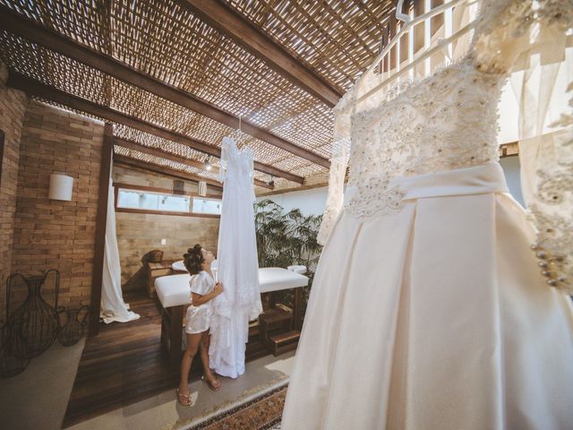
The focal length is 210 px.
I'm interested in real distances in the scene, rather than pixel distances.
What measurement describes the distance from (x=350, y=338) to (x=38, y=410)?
272 centimetres

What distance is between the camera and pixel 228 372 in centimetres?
223

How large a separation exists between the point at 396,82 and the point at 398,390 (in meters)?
1.26

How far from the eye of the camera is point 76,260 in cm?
289

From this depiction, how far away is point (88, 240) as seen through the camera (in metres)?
2.96

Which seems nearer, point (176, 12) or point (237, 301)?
point (176, 12)

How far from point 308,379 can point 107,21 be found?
265 centimetres

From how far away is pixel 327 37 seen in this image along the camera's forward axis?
60.0 inches

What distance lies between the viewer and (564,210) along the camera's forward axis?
0.50m

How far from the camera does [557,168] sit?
0.52 meters

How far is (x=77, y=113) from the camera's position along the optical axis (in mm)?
2939

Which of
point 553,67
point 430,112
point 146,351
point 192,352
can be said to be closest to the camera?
point 553,67

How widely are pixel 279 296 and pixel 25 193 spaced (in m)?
3.90

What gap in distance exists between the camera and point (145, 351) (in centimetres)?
267

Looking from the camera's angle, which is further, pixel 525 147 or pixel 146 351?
pixel 146 351

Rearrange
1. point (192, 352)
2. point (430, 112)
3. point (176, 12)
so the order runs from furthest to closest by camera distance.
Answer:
1. point (192, 352)
2. point (176, 12)
3. point (430, 112)

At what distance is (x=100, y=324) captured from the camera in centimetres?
328

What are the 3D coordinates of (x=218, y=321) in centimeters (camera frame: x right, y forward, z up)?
(-72, 222, -112)

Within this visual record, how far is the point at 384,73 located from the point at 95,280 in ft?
13.4

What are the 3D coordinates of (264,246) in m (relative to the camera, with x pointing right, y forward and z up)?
(-0.55, 5.25, -0.79)

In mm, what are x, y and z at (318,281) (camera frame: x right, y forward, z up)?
(151, 996, -316)

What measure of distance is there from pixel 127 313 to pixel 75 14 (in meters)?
3.97

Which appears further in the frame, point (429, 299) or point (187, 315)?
point (187, 315)
